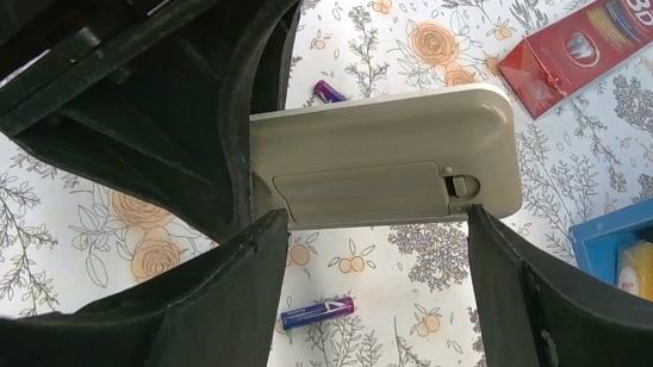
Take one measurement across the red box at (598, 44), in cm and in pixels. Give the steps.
Physical span ~ 5.3 cm
Opposite edges: (577, 11), (613, 67)
Span in the image = sqrt((613 - 577)**2 + (67 - 11)**2) = 67 px
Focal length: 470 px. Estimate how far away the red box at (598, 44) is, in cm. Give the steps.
Depth = focal length * physical span / span in the image = 470 * 5.3 / 67 = 37.2 cm
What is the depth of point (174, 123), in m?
0.130
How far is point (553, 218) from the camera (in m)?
0.348
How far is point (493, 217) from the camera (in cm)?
13.7
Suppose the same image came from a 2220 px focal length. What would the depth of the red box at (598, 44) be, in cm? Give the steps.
Depth = focal length * physical span / span in the image = 2220 * 5.3 / 67 = 175.6 cm
